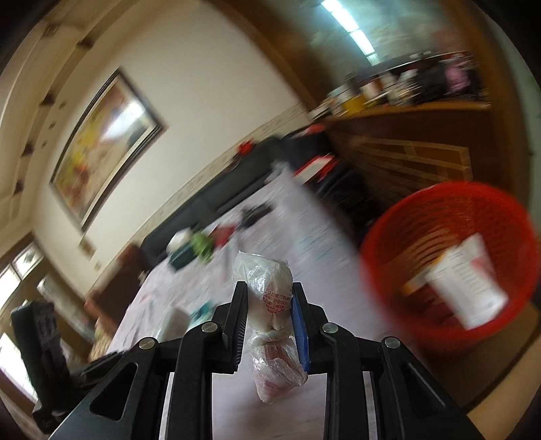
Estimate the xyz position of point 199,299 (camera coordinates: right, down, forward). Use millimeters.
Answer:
(-159, 154, 456)

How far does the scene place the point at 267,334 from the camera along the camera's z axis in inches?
4.27

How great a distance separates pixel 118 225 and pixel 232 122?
177.3 cm

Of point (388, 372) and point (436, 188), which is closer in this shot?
point (388, 372)

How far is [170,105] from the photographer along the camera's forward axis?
5.011 ft

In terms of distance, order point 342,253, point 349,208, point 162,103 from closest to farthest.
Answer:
point 342,253
point 349,208
point 162,103

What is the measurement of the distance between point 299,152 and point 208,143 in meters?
0.91

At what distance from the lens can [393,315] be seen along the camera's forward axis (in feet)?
0.45

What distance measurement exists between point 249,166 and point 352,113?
111.0 centimetres

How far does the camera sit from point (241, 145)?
170.7 cm

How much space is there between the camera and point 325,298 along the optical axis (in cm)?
25.1

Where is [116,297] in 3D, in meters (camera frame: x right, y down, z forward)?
(-1.426, 0.598, 1.524)

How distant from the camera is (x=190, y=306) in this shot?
458 mm

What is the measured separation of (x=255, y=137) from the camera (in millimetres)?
1722

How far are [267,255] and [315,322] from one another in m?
0.35

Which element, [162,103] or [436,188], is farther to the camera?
[162,103]

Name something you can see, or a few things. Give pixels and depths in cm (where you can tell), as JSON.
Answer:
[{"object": "white carton", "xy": [470, 291]}, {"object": "basket", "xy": [440, 217], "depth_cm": 21.4}]

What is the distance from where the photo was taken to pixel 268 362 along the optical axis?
0.10m
